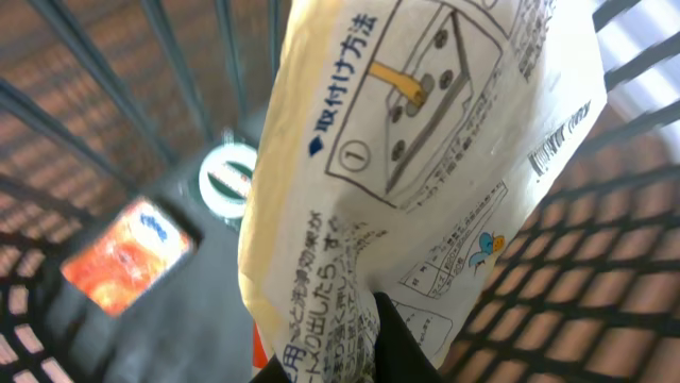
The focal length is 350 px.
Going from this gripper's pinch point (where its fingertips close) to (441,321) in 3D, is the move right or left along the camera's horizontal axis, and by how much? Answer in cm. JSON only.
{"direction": "right", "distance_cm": 3.6}

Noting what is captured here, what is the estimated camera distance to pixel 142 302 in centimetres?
26.8

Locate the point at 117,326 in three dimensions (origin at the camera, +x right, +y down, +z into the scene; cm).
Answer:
(-17.2, 10.2, 26.1)

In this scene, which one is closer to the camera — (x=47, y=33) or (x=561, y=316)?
(x=47, y=33)

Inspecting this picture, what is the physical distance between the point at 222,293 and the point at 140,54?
7.41 inches

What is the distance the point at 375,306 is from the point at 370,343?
12 mm

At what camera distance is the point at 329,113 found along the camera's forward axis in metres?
0.071

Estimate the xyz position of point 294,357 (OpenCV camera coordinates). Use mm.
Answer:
(-10, 35, 72)

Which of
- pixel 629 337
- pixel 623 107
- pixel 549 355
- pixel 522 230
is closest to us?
pixel 629 337

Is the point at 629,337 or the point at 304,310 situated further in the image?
the point at 629,337

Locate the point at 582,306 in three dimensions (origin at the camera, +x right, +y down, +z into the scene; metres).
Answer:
(0.129, 0.062, 0.184)

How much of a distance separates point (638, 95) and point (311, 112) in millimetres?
233

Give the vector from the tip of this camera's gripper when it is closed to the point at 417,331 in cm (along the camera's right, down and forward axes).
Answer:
(2.7, 1.4, 2.4)

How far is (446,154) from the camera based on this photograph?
91mm

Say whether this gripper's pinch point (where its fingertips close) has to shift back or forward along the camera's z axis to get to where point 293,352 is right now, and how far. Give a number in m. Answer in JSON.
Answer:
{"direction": "back", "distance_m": 0.023}

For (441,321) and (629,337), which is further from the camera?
(629,337)

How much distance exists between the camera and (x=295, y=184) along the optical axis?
0.075 meters

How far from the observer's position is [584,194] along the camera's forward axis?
0.248 metres

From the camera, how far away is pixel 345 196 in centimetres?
7.6

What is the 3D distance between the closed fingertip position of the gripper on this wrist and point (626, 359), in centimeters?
13.8

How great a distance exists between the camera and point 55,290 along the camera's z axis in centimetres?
25.4

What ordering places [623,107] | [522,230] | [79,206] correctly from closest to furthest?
[623,107] < [79,206] < [522,230]

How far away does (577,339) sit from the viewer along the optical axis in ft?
0.557

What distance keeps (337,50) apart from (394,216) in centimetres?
4.4

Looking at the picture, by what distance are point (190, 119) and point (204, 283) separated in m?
0.132

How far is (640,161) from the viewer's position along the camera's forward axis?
21.9 cm

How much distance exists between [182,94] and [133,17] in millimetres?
70
